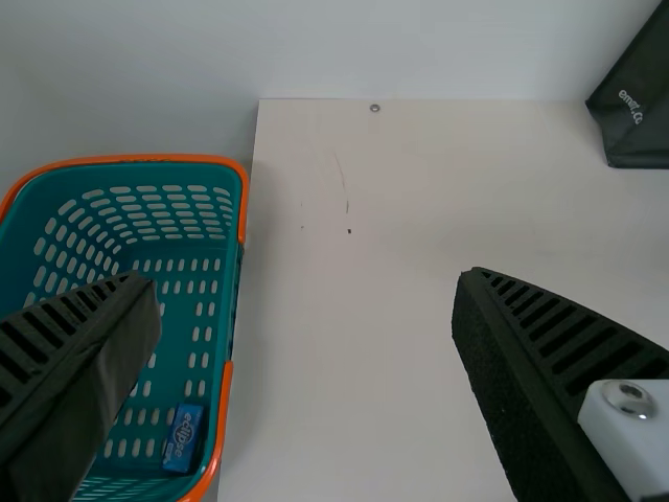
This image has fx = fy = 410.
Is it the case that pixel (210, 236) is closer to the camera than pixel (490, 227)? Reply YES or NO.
NO
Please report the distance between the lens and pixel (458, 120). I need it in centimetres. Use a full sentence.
From the lens, pixel (458, 120) is about 58.6 centimeters away.
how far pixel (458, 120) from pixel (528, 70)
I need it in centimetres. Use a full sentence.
Taking depth into account, pixel (458, 120) and pixel (528, 70) are 11.4 centimeters apart.
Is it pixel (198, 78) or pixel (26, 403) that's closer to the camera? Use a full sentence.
Out of pixel (198, 78) and pixel (26, 403), closest to the camera is pixel (26, 403).
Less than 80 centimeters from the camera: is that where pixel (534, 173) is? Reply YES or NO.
YES
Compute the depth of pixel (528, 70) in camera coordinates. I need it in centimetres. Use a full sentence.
The camera is separated from pixel (528, 70) by 56.3 centimeters.
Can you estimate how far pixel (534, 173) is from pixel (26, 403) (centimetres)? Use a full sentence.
A straight line from pixel (26, 403) to pixel (534, 173) would be 58.4 centimeters long.
